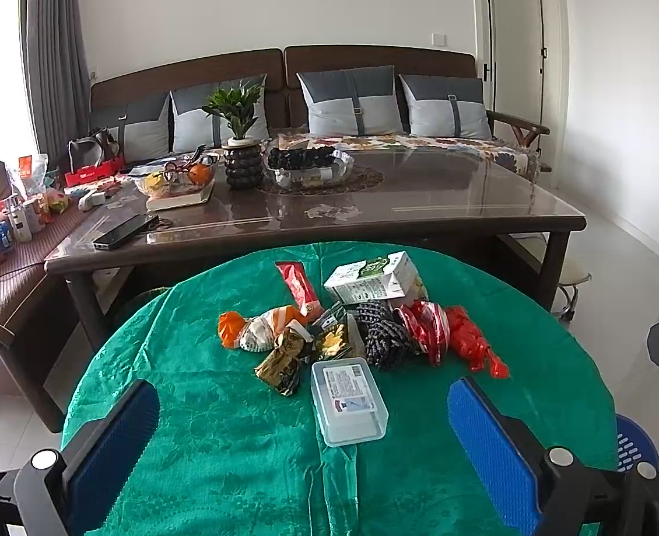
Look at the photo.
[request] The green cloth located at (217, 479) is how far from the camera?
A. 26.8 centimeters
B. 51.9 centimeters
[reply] A.
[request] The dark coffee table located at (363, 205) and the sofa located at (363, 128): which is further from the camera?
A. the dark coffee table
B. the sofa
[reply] B.
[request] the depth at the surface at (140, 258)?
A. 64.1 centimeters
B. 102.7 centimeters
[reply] A.
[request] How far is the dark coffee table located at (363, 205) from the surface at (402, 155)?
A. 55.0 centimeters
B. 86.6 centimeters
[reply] A.
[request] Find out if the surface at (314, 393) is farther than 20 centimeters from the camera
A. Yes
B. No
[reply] A.
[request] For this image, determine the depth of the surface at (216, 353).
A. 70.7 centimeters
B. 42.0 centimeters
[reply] B.
